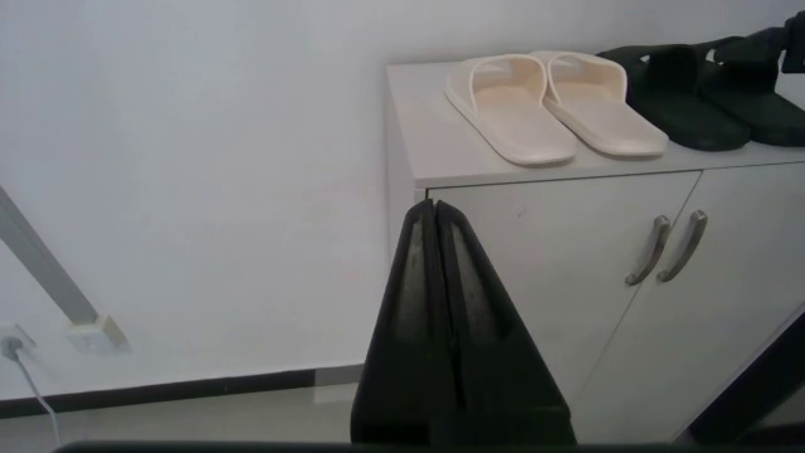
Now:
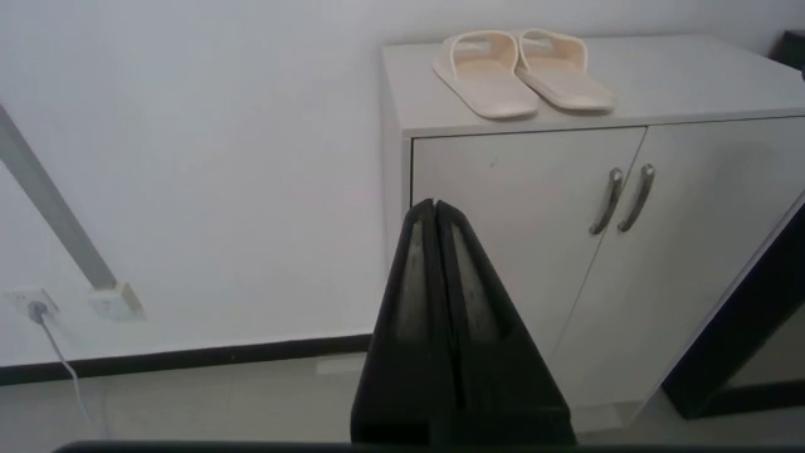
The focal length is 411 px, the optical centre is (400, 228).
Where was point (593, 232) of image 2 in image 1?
[630, 282]
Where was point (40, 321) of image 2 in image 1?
[15, 357]
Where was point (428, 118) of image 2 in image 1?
[445, 165]
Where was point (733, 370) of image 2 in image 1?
[768, 412]
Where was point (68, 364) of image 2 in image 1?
[43, 399]
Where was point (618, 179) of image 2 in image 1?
[664, 226]
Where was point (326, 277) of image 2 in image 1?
[325, 308]
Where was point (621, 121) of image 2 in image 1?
[672, 165]
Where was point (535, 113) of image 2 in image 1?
[572, 159]
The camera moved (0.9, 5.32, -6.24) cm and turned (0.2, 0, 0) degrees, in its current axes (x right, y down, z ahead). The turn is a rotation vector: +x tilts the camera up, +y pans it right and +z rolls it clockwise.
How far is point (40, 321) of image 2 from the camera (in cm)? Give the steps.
Match in image 1: (15, 357)
Lens distortion: small
With the camera's turn undone = (15, 357) rotated by (-0.2, 0, 0) degrees = (15, 359)
Shift in y = 359 − 321 = 38 px
Pixels from centre = 359 − 228 = 131 px
Depth = (focal length × move down − pixels from centre × move ahead) / shift = (411 × 5.32 − 131 × (-6.24)) / 38 = (2186.52 − (-817.44)) / 38 = 3003.96 / 38 = 79.1 cm
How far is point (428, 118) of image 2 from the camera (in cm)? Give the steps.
Match in image 1: (445, 165)
Lens distortion: small
With the camera's turn undone = (445, 165) rotated by (-0.2, 0, 0) degrees = (445, 166)
Shift in y = 166 − 118 = 48 px
Pixels from centre = 166 − 228 = -62 px
Depth = (focal length × move down − pixels from centre × move ahead) / shift = (411 × 5.32 − (-62) × (-6.24)) / 48 = (2186.52 − 386.88) / 48 = 1799.64 / 48 = 37.5 cm
